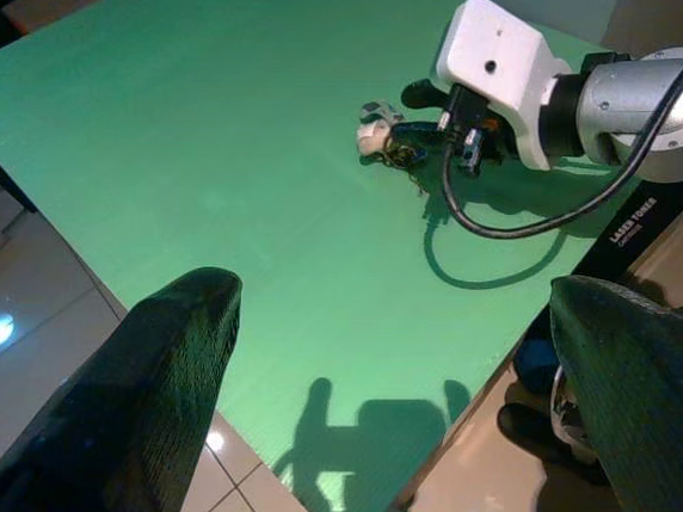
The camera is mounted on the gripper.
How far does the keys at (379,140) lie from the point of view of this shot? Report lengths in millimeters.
382 millimeters
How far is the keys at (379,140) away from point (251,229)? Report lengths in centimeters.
12.2 centimeters
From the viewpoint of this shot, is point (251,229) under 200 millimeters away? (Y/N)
N
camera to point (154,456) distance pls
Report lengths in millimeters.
66 millimeters
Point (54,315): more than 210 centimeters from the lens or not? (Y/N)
N
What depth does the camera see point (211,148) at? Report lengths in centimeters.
42.3 centimeters
